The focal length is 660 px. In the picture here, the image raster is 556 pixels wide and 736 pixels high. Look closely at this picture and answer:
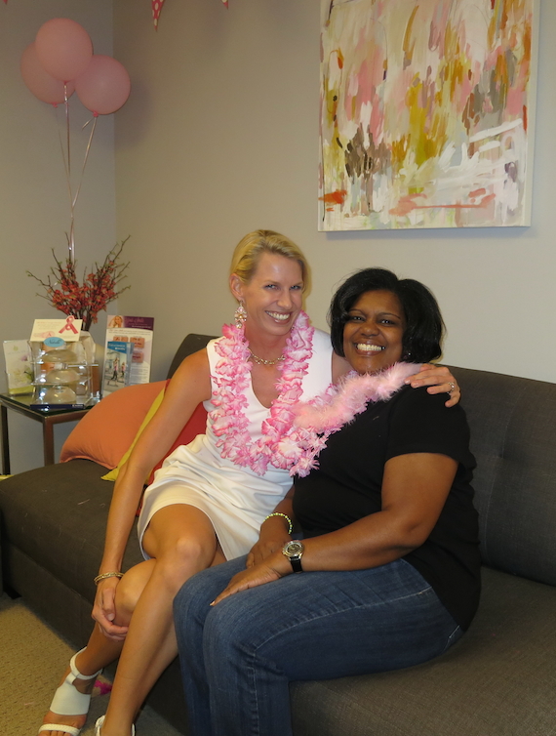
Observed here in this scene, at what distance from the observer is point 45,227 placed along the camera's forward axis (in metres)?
3.58

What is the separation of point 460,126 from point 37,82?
7.05ft

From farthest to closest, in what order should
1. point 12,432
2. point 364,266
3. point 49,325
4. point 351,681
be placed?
point 12,432 → point 49,325 → point 364,266 → point 351,681

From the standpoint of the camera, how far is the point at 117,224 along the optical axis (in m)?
3.86

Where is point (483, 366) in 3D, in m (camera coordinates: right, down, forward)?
(0.67, 0.00, 2.14)

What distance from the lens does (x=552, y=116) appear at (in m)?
1.86

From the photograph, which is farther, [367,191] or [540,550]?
[367,191]

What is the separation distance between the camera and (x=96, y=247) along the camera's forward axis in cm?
381

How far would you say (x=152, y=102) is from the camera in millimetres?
3465

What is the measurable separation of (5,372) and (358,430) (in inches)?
103

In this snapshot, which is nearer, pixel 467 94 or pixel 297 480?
pixel 297 480

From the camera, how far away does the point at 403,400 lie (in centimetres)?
146

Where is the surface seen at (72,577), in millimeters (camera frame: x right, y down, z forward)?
(-623, 635, 1998)

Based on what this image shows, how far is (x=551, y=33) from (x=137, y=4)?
2.43 meters

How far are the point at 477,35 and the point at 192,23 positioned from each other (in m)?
1.66

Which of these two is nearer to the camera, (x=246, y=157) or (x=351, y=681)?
(x=351, y=681)

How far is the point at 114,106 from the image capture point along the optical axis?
3303mm

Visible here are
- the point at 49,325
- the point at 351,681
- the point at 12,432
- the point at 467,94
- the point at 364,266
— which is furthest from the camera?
the point at 12,432

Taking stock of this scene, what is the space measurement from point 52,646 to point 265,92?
2300 mm

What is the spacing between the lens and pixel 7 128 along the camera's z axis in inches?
133

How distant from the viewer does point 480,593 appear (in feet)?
5.03

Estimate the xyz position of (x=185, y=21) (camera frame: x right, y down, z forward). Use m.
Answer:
(-0.44, -1.66, 3.16)

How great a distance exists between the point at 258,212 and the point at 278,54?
643 millimetres
